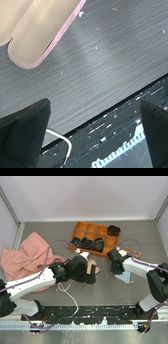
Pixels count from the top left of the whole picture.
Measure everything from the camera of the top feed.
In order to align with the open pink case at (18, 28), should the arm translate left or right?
Left.
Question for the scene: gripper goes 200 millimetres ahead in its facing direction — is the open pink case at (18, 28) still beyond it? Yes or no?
No.
